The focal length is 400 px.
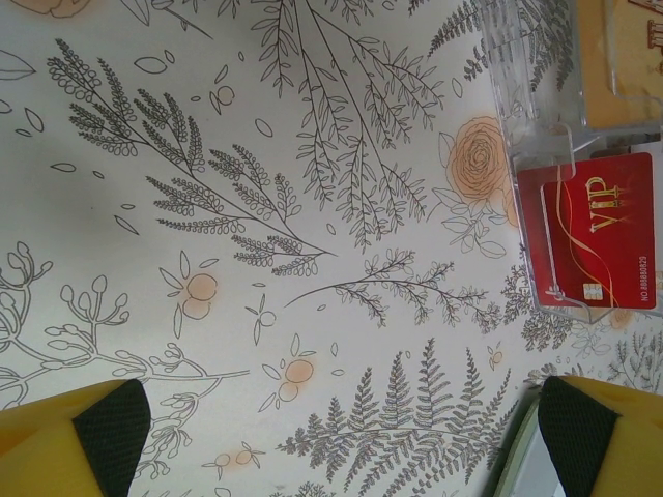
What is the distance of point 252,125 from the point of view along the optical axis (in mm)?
141

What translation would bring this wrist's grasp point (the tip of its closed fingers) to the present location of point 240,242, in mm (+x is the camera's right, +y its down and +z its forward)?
(-37, -37, 56)

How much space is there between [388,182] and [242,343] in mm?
89

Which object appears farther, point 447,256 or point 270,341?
point 447,256

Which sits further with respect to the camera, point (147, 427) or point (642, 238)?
point (642, 238)

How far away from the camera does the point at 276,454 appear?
179mm

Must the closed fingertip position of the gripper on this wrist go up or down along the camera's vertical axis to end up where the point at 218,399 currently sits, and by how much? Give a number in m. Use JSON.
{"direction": "down", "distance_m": 0.025}

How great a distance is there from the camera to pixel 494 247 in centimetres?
21.1

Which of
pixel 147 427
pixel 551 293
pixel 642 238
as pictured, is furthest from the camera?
pixel 551 293

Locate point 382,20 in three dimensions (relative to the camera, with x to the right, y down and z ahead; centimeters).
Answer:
(1.8, -8.8, 15.4)

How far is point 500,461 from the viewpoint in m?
0.261

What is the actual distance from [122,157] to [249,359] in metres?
0.088

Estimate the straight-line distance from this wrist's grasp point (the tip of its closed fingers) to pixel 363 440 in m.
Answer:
0.124

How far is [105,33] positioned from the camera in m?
0.116

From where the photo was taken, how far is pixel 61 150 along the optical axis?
0.388ft

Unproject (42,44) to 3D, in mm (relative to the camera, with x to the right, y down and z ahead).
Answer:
(-81, -57, 111)

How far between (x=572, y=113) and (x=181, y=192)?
18.2cm

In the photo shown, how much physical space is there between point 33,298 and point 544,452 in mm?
301

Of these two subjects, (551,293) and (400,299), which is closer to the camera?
(400,299)

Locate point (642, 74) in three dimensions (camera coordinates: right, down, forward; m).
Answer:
(0.125, -0.071, 0.163)

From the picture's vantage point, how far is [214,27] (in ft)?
0.422

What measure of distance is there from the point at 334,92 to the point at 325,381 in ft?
0.402

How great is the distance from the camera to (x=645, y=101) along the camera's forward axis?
167 millimetres

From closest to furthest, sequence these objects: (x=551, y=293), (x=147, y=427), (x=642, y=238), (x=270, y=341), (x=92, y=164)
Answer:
(x=147, y=427), (x=92, y=164), (x=270, y=341), (x=642, y=238), (x=551, y=293)

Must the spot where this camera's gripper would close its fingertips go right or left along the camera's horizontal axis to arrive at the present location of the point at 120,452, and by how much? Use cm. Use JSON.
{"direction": "left", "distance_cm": 4.7}

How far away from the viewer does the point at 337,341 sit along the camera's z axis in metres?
0.179

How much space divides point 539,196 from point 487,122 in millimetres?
46
